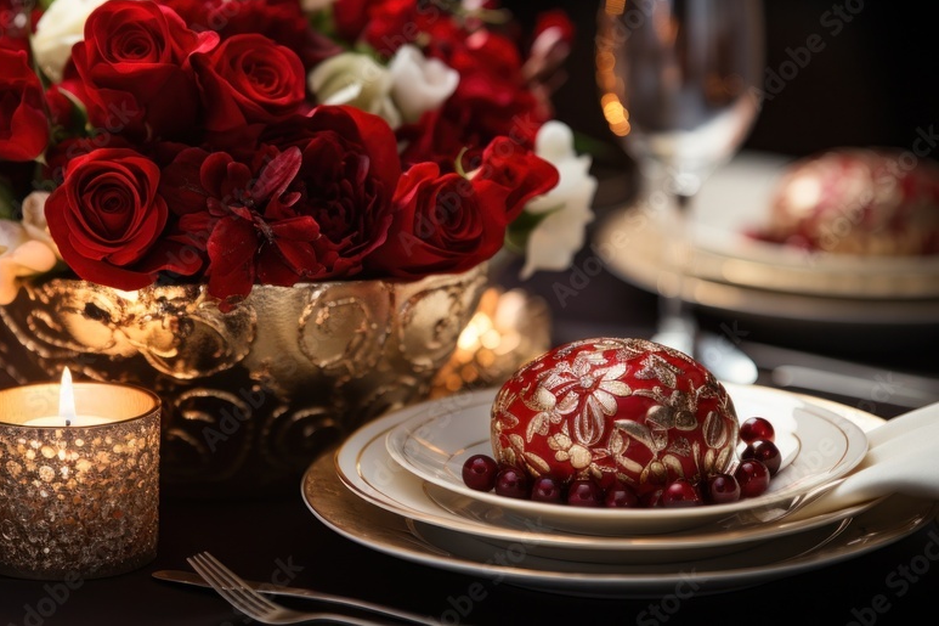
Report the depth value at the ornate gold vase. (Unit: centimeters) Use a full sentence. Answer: The ornate gold vase has a depth from the camera of 96.3 cm.
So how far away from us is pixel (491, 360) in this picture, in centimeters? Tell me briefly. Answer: From the lens, pixel (491, 360) is about 114.2 cm away.
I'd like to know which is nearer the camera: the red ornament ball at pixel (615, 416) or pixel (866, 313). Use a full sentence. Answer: Comparing the red ornament ball at pixel (615, 416) and pixel (866, 313), the smaller distance from the camera belongs to the red ornament ball at pixel (615, 416).
